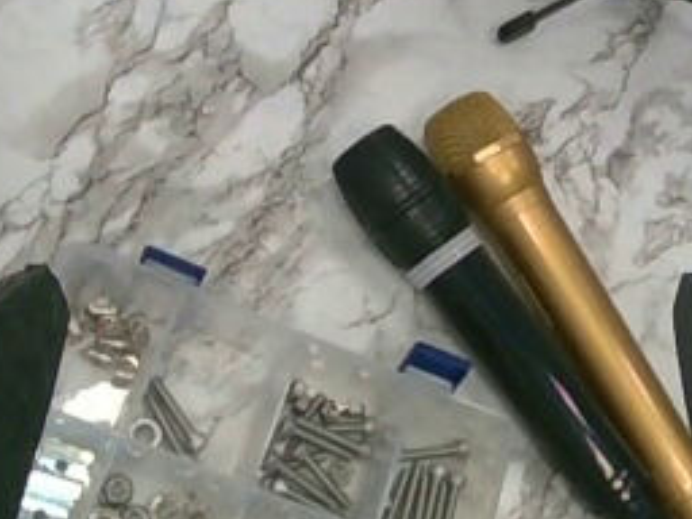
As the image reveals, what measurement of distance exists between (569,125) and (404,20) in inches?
4.18

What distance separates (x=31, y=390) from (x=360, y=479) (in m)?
0.318

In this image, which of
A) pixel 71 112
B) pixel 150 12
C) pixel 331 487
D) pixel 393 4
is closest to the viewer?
pixel 331 487

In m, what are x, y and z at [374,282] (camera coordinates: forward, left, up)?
(0.497, -0.014, -0.010)

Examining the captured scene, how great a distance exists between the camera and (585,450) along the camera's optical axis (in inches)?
18.49

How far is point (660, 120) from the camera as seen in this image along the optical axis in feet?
1.937

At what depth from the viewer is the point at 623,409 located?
19.13 inches

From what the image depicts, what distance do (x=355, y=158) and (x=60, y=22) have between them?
0.498 feet

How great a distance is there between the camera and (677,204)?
573 millimetres

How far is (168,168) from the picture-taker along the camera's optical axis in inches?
19.07

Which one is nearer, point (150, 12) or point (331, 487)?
point (331, 487)

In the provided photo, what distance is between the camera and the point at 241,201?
49.0 cm

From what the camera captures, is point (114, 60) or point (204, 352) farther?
point (114, 60)

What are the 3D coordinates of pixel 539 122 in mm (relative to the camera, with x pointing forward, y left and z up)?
(561, -104, 74)

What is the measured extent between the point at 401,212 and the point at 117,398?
142mm

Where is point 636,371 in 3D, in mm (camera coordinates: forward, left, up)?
(489, -135, -52)

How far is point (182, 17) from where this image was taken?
514mm

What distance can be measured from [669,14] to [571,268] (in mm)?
220

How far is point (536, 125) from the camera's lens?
0.560m

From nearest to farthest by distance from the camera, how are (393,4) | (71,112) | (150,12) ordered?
1. (71,112)
2. (150,12)
3. (393,4)

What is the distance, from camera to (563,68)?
58.0 cm

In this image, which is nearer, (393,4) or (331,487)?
(331,487)

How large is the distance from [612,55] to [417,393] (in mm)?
259
